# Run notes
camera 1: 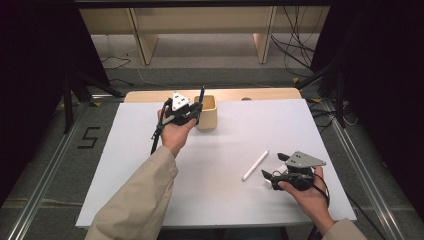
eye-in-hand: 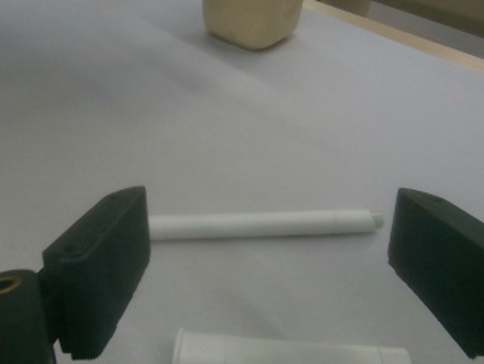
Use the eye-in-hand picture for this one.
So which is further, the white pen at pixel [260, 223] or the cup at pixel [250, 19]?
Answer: the cup
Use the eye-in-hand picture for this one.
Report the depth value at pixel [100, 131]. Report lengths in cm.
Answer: roughly 23.1 centimeters
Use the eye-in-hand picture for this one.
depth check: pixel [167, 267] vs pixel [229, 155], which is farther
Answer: pixel [229, 155]
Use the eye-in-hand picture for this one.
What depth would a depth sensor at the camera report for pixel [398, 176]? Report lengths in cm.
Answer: roughly 22.2 centimeters
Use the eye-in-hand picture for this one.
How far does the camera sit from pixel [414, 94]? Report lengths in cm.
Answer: roughly 29.6 centimeters
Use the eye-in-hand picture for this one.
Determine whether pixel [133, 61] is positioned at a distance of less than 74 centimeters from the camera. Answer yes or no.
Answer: yes
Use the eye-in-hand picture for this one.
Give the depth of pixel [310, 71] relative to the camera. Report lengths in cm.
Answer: roughly 31.0 centimeters
